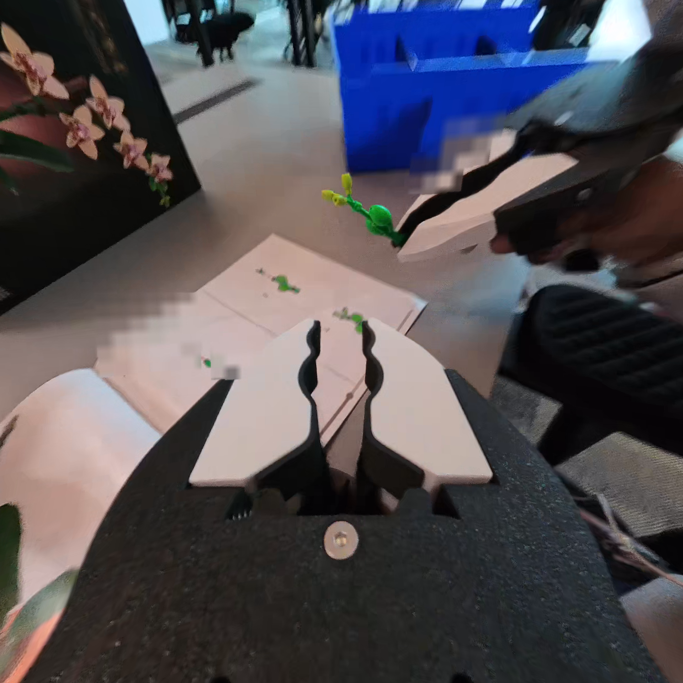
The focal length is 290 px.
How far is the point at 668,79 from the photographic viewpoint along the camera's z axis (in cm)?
12.9

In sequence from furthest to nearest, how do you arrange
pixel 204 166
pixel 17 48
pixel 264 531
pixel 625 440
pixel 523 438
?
1. pixel 625 440
2. pixel 204 166
3. pixel 17 48
4. pixel 523 438
5. pixel 264 531

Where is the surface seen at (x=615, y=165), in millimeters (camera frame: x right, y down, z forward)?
(120, -77, 125)

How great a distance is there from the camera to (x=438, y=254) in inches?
6.77

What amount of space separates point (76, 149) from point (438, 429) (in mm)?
353

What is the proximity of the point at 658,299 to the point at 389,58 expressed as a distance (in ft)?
1.525

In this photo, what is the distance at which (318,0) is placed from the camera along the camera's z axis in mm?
2550

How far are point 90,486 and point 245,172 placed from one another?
0.373 meters

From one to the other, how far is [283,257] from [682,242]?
27.5 cm

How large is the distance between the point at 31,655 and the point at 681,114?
37.5 centimetres

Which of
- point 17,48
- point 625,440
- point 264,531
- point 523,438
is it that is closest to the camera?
point 264,531

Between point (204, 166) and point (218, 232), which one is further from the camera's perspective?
point (204, 166)

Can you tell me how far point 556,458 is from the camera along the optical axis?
382 mm

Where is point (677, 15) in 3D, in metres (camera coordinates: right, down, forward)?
(0.144, -0.139, 0.123)

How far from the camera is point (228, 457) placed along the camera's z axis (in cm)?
6.8

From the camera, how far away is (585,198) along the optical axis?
5.39 inches

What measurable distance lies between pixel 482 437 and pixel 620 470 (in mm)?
1089

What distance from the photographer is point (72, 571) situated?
143 millimetres

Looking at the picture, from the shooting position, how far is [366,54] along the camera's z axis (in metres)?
0.410

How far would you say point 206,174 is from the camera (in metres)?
0.378

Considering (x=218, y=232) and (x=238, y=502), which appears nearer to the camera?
(x=238, y=502)

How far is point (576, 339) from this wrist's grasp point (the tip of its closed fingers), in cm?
24.5

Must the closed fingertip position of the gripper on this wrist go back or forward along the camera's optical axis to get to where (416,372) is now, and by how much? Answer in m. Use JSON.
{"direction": "back", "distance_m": 0.051}

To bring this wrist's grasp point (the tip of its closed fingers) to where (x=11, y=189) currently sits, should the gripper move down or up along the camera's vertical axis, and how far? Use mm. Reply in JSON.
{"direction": "up", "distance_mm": 109}

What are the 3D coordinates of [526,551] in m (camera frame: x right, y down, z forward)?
(0.033, 0.037, 0.051)

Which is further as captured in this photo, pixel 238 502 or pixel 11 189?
pixel 11 189

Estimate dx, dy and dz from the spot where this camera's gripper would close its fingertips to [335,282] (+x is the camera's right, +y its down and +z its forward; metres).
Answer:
(-0.005, -0.044, 0.114)
